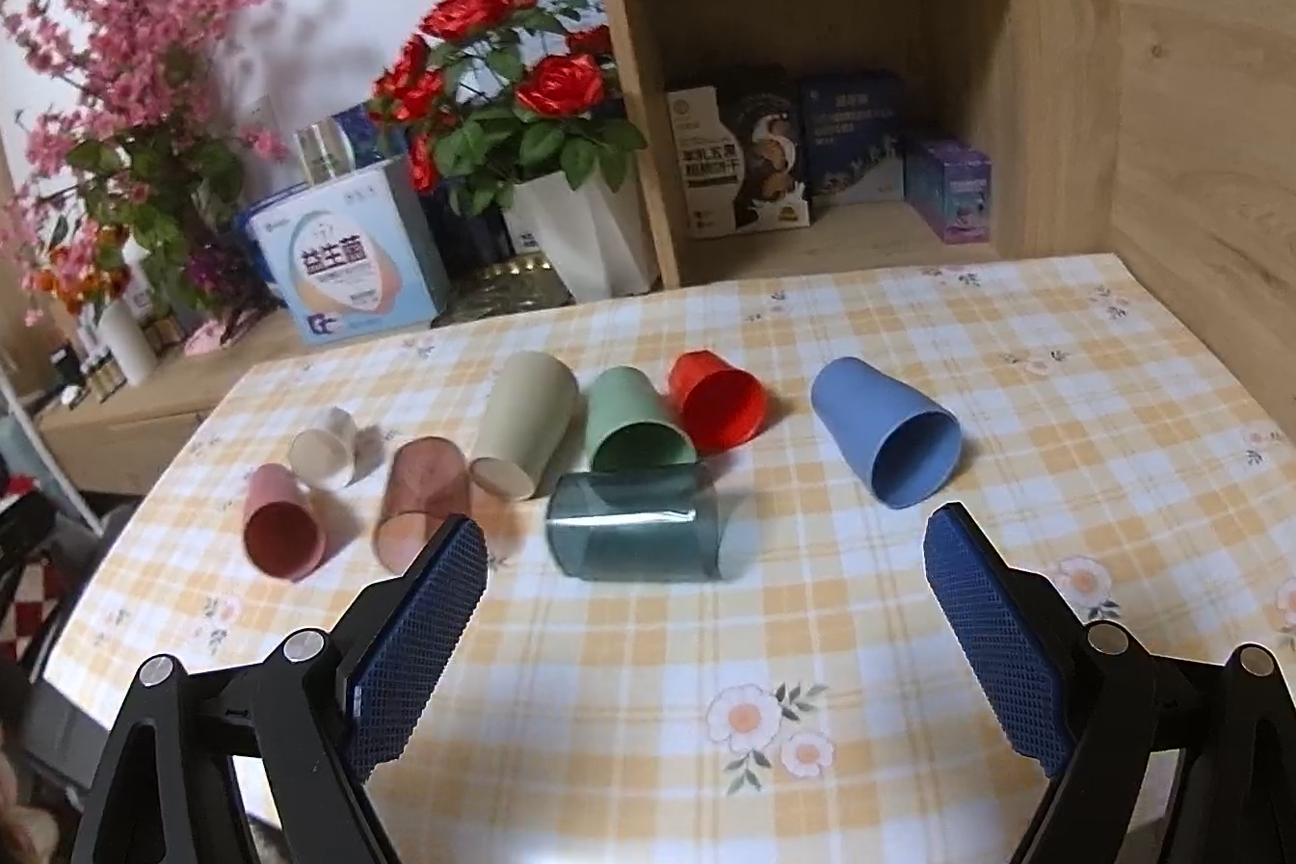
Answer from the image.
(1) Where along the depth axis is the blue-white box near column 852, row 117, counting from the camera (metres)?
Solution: It's about 0.81 metres away.
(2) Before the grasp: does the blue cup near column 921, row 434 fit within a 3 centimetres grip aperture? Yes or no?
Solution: No
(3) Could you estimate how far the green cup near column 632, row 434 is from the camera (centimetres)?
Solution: The green cup near column 632, row 434 sits about 41 centimetres away.
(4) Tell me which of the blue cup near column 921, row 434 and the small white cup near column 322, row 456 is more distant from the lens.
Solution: The small white cup lies farther out.
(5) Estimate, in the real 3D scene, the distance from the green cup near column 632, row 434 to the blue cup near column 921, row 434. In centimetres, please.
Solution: Approximately 20 centimetres.
